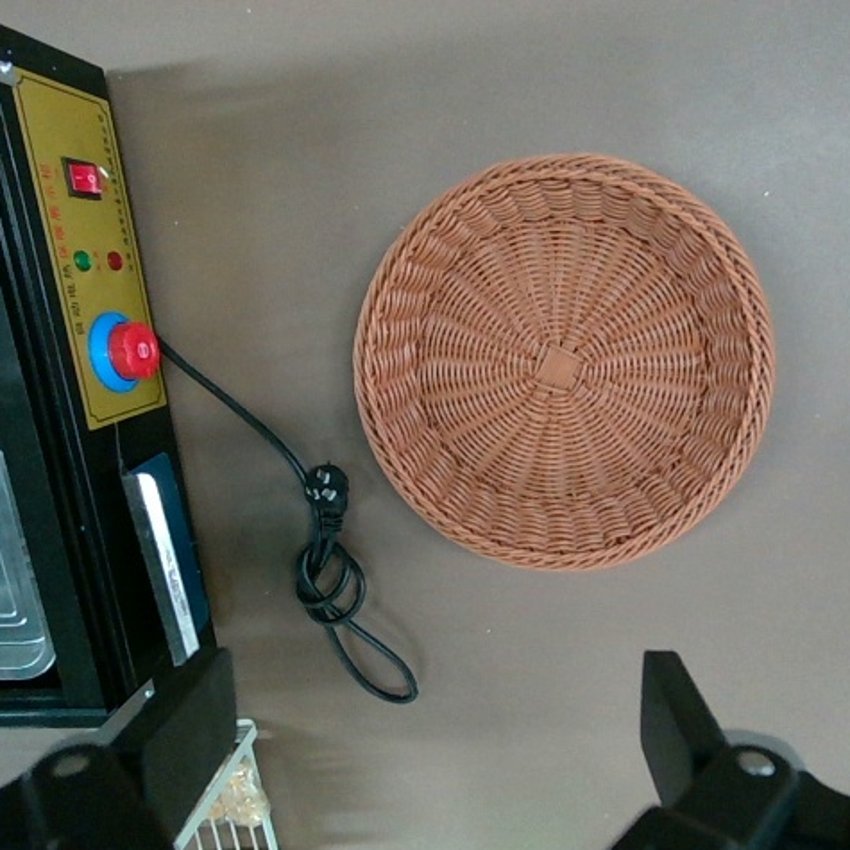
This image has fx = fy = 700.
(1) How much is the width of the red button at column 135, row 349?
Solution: around 34 millimeters
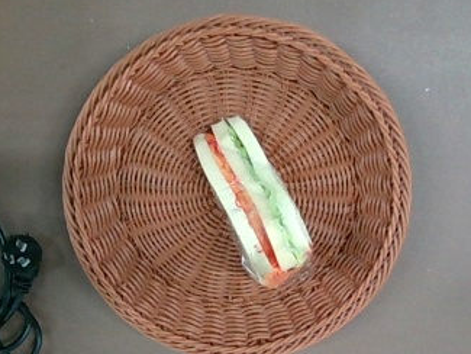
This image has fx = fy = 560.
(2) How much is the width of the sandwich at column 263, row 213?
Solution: around 50 millimeters
